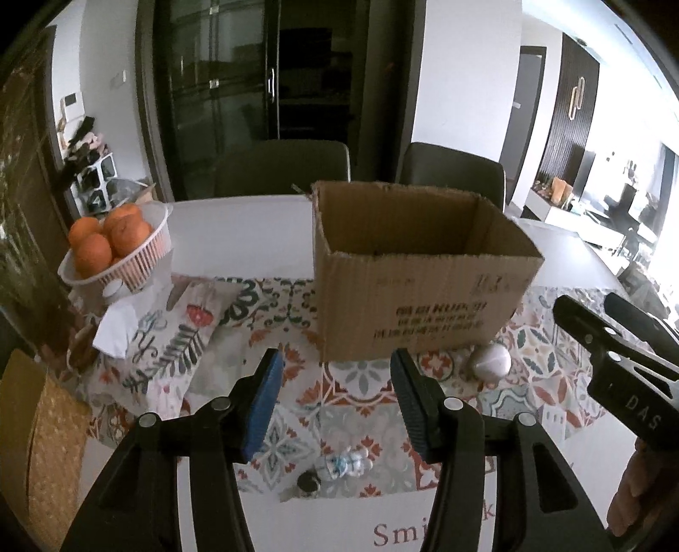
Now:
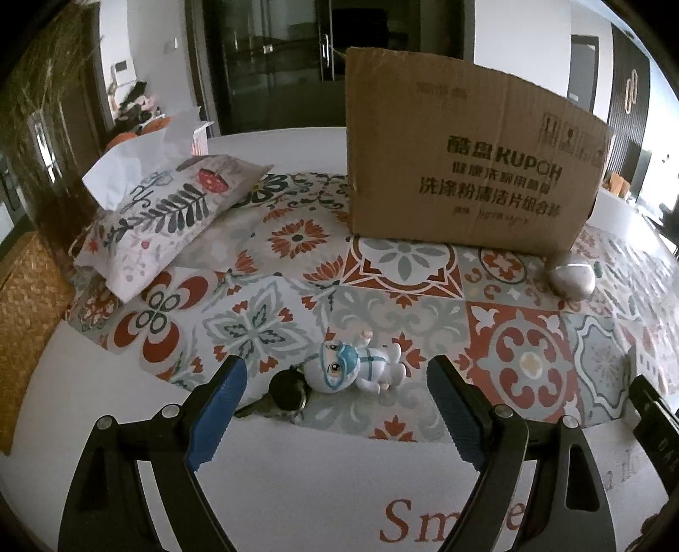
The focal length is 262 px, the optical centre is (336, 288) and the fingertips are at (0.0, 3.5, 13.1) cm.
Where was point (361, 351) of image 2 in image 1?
[346, 458]
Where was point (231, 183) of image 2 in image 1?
[214, 311]
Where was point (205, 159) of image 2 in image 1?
[187, 289]
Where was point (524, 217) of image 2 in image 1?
[454, 333]
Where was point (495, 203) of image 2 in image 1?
[430, 333]
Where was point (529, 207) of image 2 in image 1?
[457, 328]
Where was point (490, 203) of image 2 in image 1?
[426, 333]
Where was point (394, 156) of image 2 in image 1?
[354, 322]
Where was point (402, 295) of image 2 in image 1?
[364, 408]
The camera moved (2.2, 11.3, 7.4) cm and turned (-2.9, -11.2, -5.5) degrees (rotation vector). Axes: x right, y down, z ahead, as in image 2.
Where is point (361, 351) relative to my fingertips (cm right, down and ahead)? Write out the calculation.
In image 1: (346, 458)
Lens distortion: too large to triangulate
Depth by eye ≈ 12.8 cm
Right of the camera = (x − centre x) × depth ÷ focal length = (361 − 336) × 12.8 ÷ 262 = 1.2 cm
Down from the camera = (y − centre y) × depth ÷ focal length = (351 − 288) × 12.8 ÷ 262 = 3.1 cm
Offset = (right, down, depth) − fingertips = (1.2, 3.1, 12.8) − (0.0, 3.5, 13.1) = (1.2, -0.4, -0.3) cm
Would closing now pinch that exact spot? yes
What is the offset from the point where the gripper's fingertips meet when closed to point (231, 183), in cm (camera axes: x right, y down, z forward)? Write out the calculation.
In image 1: (214, 311)
Lens distortion: too large to triangulate
Depth by eye ≈ 24.6 cm
Right of the camera ≈ -11.2 cm
Down from the camera ≈ -11.2 cm
Offset = (right, down, depth) − fingertips = (-11.2, -11.2, 24.6) − (0.0, 3.5, 13.1) = (-11.2, -14.7, 11.5) cm
Would closing now pinch that exact spot? no
